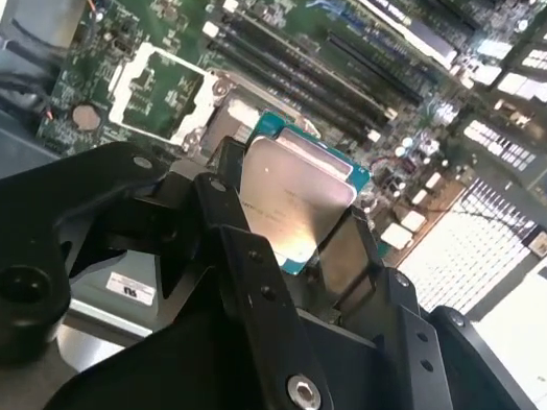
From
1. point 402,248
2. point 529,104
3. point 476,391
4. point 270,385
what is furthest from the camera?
point 402,248

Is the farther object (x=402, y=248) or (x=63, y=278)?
(x=402, y=248)

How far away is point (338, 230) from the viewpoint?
150 mm

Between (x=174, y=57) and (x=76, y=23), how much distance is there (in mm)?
92

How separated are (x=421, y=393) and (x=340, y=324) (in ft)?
0.158

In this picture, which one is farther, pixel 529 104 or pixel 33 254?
pixel 529 104

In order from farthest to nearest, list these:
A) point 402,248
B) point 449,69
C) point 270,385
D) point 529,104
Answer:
point 402,248
point 529,104
point 449,69
point 270,385

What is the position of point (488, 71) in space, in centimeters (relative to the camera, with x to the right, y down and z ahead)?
(16.7, -10.4, 31.7)

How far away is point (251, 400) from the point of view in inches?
2.44

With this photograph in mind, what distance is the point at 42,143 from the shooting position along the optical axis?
1.096ft

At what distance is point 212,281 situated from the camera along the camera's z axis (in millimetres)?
87

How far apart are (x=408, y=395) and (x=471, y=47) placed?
0.309 metres

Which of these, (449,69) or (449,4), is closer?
(449,69)

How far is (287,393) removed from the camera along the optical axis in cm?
6.0

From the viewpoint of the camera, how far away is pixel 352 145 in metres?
0.341

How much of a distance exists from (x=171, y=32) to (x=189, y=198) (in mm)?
234

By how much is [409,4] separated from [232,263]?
0.930 ft

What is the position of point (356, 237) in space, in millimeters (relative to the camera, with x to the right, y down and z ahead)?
(28, 11, 137)

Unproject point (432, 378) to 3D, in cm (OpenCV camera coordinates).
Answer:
(3.1, 3.3, 7.9)

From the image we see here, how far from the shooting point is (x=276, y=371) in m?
0.062

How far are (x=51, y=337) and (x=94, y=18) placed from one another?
0.286 m

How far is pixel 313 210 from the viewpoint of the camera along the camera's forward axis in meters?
0.148

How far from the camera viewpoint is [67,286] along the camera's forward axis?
6.5cm
